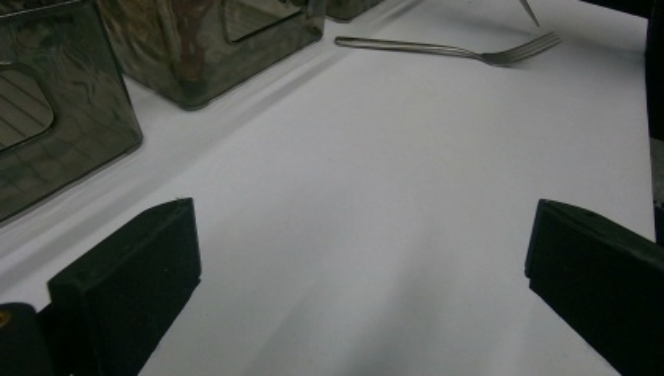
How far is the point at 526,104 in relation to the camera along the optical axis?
264 millimetres

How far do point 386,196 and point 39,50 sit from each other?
0.162 meters

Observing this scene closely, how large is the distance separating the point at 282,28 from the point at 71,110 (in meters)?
0.148

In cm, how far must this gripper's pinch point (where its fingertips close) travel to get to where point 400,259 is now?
5.9

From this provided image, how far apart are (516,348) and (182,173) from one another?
0.177 metres

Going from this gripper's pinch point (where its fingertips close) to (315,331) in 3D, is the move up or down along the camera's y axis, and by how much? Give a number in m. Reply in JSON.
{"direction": "down", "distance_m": 0.049}

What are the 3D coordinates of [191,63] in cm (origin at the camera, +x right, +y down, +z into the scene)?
(-8.0, -7.1, 19.3)

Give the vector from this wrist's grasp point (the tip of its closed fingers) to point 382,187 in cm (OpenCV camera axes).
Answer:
(1.9, -0.8, 7.6)

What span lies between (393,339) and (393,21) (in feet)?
1.005

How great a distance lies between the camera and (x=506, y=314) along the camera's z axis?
14.9cm

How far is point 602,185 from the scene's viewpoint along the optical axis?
0.212 m

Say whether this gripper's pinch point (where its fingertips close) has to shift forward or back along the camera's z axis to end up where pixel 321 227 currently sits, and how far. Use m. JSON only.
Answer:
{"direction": "forward", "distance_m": 0.054}

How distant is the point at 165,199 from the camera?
0.550 ft

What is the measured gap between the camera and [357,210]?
6.97 inches

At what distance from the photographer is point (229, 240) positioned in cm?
15.7

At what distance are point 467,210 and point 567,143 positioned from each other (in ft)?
0.371

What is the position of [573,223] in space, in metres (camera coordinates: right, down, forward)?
(0.052, 0.008, 0.072)

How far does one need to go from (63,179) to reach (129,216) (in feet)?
0.121

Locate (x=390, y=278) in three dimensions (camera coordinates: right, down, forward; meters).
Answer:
(0.026, 0.041, 0.154)

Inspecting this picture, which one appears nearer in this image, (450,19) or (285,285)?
(285,285)

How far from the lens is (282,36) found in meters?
0.248

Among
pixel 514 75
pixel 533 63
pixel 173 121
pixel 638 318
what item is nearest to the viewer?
pixel 638 318

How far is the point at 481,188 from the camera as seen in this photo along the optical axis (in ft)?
0.649

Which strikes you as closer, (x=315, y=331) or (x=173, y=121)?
(x=315, y=331)

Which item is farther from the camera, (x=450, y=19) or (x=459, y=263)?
(x=450, y=19)

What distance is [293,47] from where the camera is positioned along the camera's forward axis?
0.873 feet

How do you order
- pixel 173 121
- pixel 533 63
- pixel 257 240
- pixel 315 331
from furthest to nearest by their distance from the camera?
pixel 533 63 → pixel 173 121 → pixel 257 240 → pixel 315 331
